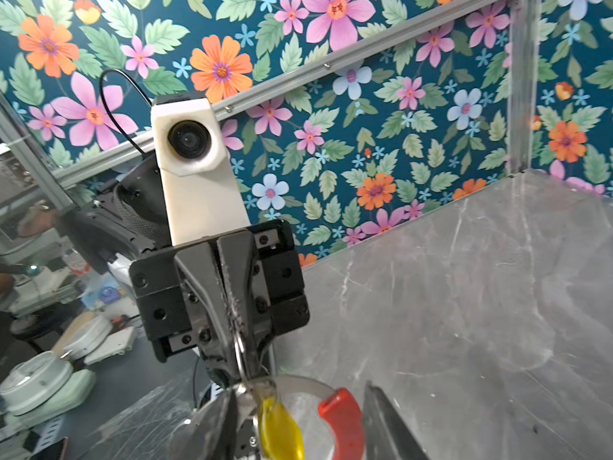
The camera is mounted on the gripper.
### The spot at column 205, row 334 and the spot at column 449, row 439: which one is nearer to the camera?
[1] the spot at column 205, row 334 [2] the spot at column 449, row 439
[1]

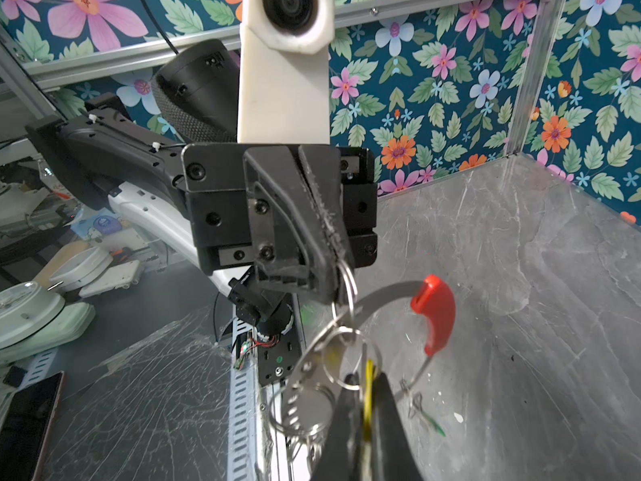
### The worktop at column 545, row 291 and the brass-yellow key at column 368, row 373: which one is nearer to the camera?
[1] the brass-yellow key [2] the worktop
[1]

